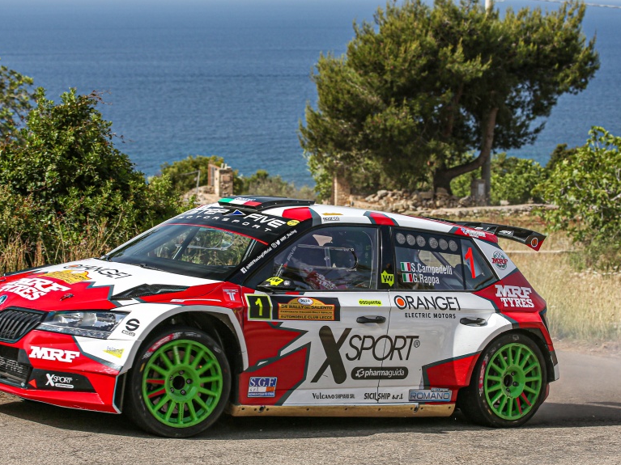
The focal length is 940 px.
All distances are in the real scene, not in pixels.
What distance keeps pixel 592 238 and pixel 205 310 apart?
1784 centimetres

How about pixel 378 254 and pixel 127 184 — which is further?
pixel 127 184

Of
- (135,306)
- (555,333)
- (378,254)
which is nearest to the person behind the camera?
(135,306)

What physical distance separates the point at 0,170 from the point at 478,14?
107 ft

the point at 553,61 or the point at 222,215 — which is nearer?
the point at 222,215

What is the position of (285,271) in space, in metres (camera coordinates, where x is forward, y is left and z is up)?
(6.79, 0.18, -0.28)

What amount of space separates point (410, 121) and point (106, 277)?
31888 mm

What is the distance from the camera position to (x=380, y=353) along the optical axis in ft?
23.2

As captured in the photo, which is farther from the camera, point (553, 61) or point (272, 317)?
point (553, 61)

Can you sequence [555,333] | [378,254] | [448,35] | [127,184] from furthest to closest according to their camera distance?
1. [448,35]
2. [555,333]
3. [127,184]
4. [378,254]

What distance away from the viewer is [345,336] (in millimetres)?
6881

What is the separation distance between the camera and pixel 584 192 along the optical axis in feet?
71.7

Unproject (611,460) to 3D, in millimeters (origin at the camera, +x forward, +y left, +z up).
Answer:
(6530, -2091, -1585)

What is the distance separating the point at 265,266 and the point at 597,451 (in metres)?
2.74

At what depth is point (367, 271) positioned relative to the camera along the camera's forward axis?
23.5ft

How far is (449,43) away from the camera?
38829 mm

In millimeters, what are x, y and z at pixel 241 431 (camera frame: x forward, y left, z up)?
(6747, 497, -1437)

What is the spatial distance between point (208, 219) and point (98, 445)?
2200 millimetres

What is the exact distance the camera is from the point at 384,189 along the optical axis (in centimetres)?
4203

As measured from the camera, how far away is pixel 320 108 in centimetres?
4081

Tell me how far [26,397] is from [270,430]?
1.80m

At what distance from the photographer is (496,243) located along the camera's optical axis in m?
8.10

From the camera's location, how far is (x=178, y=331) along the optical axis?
6127 mm
